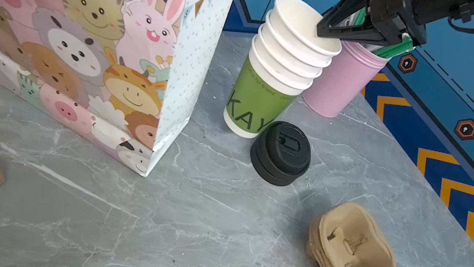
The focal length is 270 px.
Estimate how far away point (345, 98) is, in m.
0.559
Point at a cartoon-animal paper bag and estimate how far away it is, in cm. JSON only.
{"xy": [100, 13], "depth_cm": 20.9}
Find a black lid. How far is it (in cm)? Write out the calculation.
Pixel: (281, 150)
Edge pixels: (260, 175), (302, 132)
Size in the image = √((302 − 260)² + (175 − 132)²) = 60 px
True size ≈ 9.3 cm
Distance from the camera = focal length × true size / size in the image = 270 × 9.3 / 60 = 41.9 cm
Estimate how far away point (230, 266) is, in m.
0.333
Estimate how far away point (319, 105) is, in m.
0.581
